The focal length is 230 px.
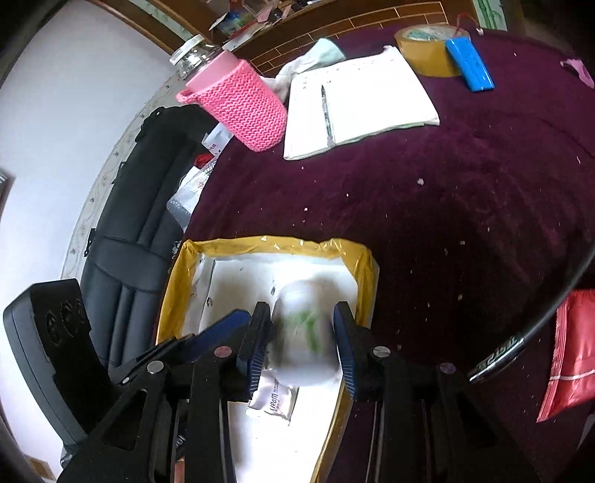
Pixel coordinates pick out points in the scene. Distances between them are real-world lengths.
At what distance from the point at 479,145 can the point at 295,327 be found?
0.213 m

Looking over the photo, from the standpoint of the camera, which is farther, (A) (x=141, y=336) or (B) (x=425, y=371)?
(A) (x=141, y=336)

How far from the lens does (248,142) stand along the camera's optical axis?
26.9cm

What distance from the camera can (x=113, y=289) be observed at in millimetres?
759

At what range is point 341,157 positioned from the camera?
0.704 ft

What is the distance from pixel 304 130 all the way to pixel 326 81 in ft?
0.358

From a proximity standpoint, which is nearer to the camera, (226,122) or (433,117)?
(433,117)

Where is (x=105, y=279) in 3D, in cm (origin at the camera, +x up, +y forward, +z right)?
(-12.7, 74.3, -85.9)

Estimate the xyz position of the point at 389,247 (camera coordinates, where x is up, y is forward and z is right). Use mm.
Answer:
(3, 159, 67)

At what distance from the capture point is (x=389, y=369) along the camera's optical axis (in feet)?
0.221

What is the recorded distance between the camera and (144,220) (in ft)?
2.926

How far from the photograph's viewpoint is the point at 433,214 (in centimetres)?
14.9

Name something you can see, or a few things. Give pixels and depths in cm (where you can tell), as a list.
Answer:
- pen (327, 116): 23.6 cm
- pink knit-sleeved bottle (242, 107): 22.6 cm
- red packet (572, 353)
- black chair (141, 208): 88.9 cm

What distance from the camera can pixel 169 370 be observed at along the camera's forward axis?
0.067 metres

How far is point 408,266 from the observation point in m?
0.147

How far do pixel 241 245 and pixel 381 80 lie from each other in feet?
0.855

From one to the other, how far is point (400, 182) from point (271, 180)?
5.74 inches

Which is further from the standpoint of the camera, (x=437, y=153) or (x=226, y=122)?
(x=226, y=122)
